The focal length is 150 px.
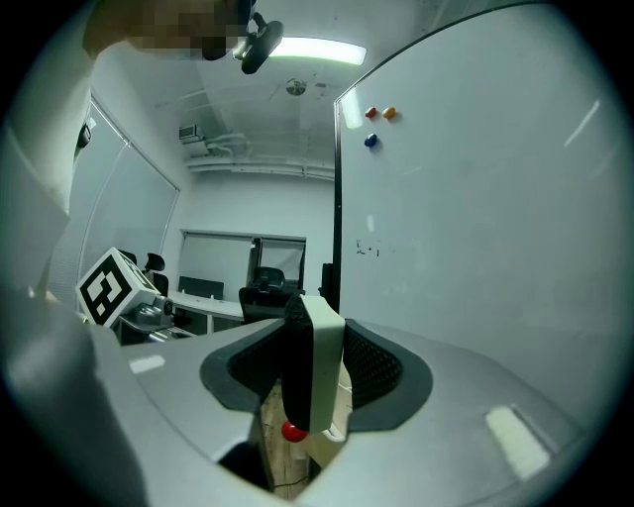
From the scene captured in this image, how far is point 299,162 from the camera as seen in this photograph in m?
2.066

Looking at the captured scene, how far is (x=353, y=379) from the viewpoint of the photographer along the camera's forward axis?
3.31 inches

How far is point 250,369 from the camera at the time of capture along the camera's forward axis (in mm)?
60

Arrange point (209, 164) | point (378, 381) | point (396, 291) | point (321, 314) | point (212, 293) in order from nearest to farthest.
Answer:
point (378, 381)
point (321, 314)
point (396, 291)
point (212, 293)
point (209, 164)

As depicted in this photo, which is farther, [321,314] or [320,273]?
[320,273]

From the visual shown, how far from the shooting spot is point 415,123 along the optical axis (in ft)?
0.581

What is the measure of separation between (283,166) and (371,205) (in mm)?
2353

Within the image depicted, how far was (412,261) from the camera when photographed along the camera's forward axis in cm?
16.7

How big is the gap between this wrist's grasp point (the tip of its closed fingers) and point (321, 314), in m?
0.014

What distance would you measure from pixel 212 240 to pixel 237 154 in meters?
1.452

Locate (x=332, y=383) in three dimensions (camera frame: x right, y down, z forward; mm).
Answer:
(11, 105, 93)

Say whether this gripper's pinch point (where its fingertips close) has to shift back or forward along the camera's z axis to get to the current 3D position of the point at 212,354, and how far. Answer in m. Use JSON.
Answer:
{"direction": "back", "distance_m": 0.056}

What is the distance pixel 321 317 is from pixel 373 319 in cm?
13.5

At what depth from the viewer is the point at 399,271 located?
179 mm

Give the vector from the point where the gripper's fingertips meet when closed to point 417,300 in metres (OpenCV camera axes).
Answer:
(0.124, 0.007, 0.046)

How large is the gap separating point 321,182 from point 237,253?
5.989 feet

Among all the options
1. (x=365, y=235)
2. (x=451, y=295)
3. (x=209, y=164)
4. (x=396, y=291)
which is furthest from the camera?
(x=209, y=164)

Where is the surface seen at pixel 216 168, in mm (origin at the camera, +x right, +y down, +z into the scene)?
(-1696, -1355, 2046)

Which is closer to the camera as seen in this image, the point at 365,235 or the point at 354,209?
the point at 365,235

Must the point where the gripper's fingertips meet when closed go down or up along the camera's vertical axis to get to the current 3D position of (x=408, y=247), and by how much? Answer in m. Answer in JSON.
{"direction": "up", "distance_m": 0.056}

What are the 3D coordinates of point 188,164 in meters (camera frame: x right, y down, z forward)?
(-2.255, -1.484, 1.919)

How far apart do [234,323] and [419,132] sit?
7.841ft

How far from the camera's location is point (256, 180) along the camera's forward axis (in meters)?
2.351

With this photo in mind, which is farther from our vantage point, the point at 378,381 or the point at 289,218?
the point at 289,218

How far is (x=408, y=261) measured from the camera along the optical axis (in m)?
0.172

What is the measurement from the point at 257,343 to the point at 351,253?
0.213 meters

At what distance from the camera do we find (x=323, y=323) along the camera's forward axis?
91 mm
